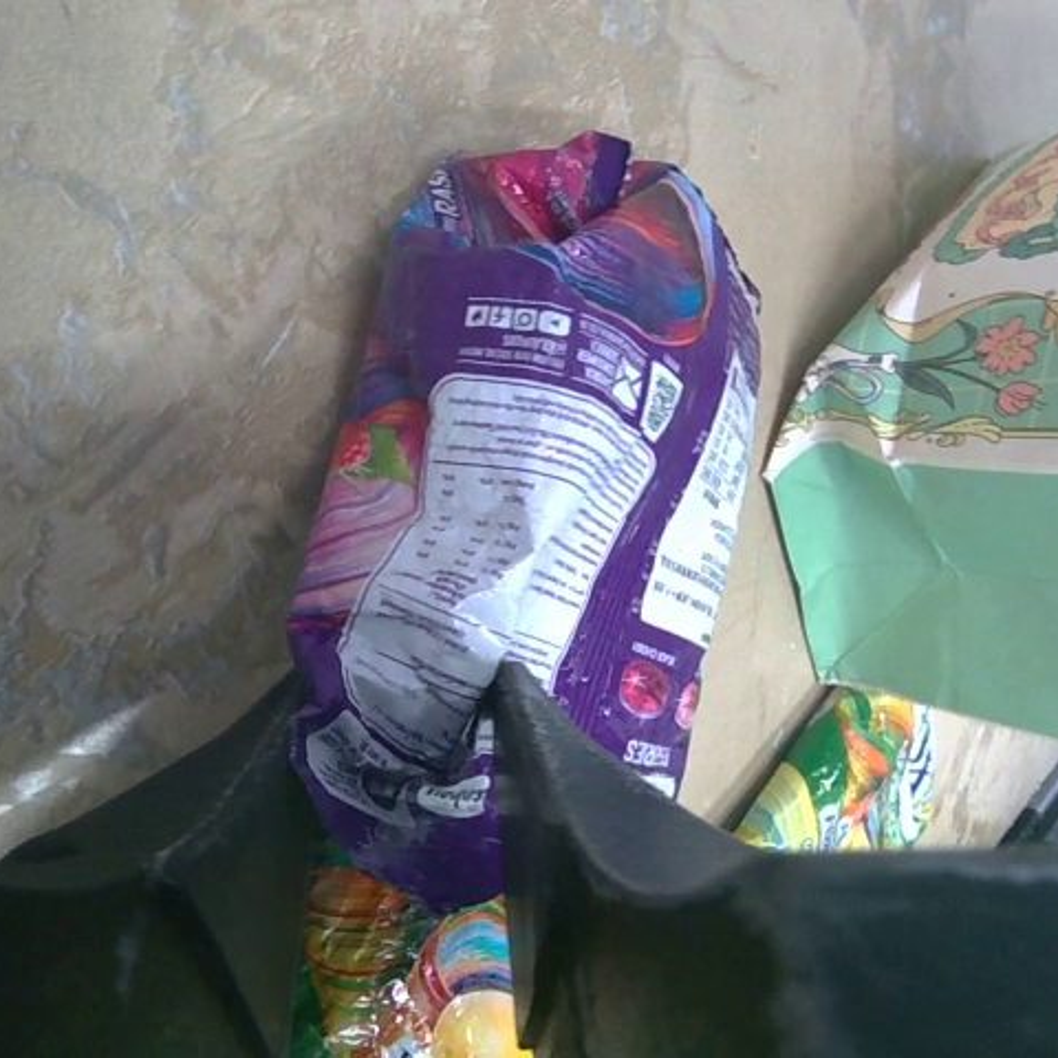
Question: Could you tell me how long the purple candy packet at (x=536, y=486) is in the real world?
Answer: About 13.2cm

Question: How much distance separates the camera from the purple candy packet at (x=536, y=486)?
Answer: About 12.7cm

